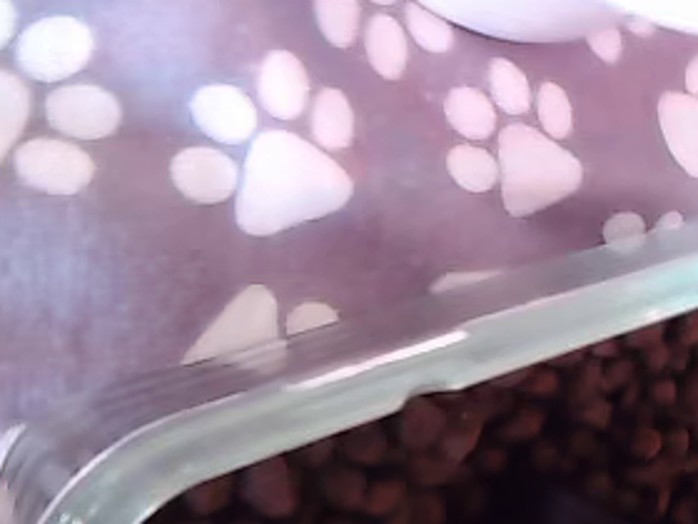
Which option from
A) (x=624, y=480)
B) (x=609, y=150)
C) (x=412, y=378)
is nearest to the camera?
(x=412, y=378)

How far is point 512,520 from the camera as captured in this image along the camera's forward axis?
186 millimetres

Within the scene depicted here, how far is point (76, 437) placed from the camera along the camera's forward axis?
0.636 feet

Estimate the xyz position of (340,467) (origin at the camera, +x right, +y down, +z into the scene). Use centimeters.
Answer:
(-0.2, 3.1, 17.2)

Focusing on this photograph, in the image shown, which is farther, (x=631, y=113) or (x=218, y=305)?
(x=631, y=113)

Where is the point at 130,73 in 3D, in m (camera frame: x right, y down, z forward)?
(-0.035, -0.031, 0.201)

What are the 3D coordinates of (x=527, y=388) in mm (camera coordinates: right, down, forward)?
(30, 21, 188)

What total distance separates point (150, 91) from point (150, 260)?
28 mm

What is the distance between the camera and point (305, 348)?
8.49 inches

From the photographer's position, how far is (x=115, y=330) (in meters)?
0.20

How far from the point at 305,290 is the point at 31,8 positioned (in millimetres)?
64

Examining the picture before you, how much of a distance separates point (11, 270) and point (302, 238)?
0.05m

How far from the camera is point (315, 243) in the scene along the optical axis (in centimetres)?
21.6

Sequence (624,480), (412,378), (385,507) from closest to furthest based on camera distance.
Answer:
(412,378) < (385,507) < (624,480)

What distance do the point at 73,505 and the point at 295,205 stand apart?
0.09 metres

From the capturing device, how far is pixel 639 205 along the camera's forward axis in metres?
0.25

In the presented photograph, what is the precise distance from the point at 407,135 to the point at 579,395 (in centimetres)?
6.3

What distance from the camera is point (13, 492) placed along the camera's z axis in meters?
0.20

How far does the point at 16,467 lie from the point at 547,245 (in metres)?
0.11

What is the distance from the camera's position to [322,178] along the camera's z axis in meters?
0.21

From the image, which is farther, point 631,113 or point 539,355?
point 631,113

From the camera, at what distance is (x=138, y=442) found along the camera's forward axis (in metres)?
0.14
